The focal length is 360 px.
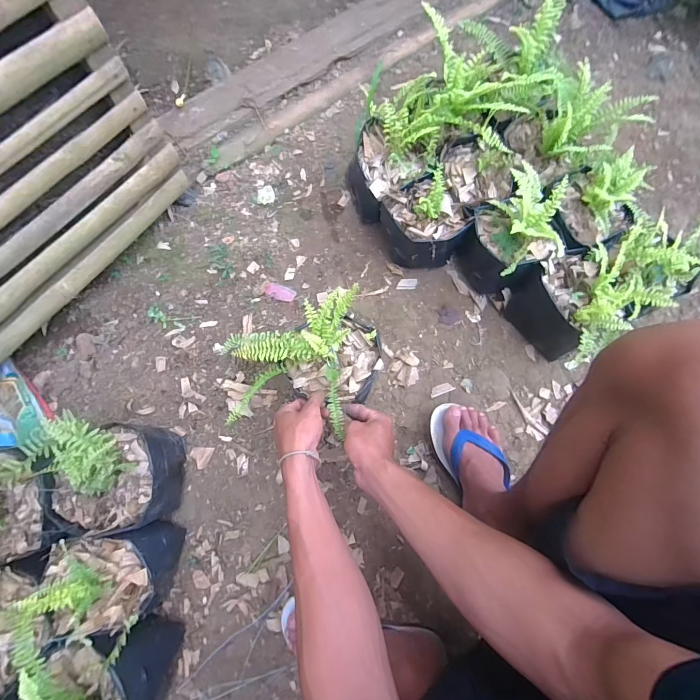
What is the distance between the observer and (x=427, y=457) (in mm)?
656

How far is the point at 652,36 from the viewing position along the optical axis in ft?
3.13

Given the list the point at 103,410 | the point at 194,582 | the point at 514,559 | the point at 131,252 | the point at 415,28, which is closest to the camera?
the point at 514,559

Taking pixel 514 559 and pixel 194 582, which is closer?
pixel 514 559

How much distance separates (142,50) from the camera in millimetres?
934

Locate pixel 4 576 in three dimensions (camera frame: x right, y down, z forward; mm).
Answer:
(-493, 324, 519)

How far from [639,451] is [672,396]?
0.159ft

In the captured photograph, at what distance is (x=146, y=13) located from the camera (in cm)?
99.8

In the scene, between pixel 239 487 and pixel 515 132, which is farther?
pixel 515 132

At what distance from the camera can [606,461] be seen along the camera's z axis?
293 millimetres

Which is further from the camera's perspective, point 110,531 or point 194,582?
point 194,582

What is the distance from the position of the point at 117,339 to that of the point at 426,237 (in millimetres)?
640

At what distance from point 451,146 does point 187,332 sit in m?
0.64

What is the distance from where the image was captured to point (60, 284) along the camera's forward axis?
66.0cm

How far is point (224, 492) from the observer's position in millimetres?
641

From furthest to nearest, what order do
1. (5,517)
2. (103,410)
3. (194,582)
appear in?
(103,410) > (194,582) > (5,517)

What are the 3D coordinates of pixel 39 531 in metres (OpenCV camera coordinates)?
(-0.450, 0.263, 0.526)

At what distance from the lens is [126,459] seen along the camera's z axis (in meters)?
0.53

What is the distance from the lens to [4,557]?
1.703 ft

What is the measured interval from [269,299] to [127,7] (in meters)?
1.02

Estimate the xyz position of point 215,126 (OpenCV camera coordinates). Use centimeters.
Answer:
(-30.5, -50.8, 82.5)

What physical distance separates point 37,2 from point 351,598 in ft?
2.52

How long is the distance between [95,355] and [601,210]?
992 millimetres
